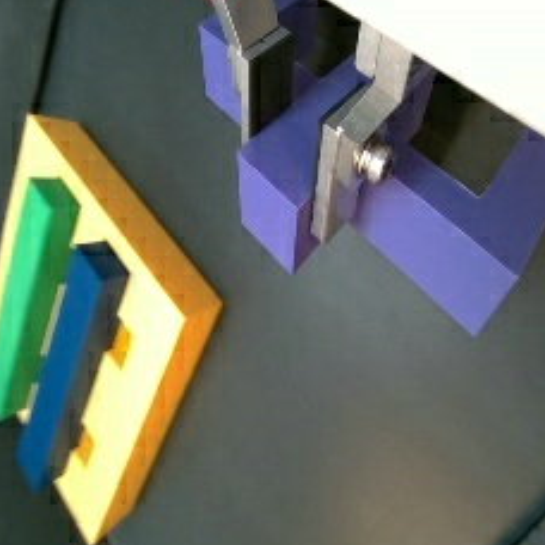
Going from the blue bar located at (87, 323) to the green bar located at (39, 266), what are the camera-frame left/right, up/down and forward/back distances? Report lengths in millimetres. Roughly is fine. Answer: Left: 58 millimetres, then up: 34 millimetres, then forward: 30 millimetres.
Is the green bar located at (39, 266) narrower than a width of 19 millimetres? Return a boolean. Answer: False
